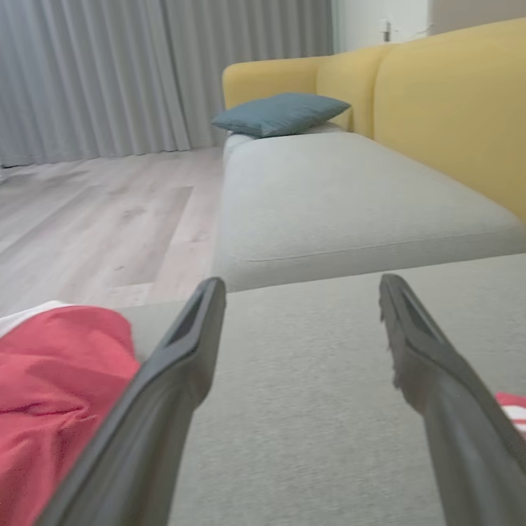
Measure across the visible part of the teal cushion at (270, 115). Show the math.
Real span ≈ 64.2 cm
Opposite edges: (212, 122), (349, 107)
Span in the image = sqrt((349 - 212)^2 + (122 - 107)^2) = 138 px
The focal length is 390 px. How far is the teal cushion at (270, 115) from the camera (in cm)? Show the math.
Depth = focal length * real span / span in the image = 390 * 64.2 / 138 = 181.4 cm
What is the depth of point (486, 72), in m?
0.836
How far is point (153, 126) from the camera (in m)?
3.534
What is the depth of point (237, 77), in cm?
272.9
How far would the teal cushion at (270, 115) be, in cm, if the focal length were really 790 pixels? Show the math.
Depth = focal length * real span / span in the image = 790 * 64.2 / 138 = 367.5 cm
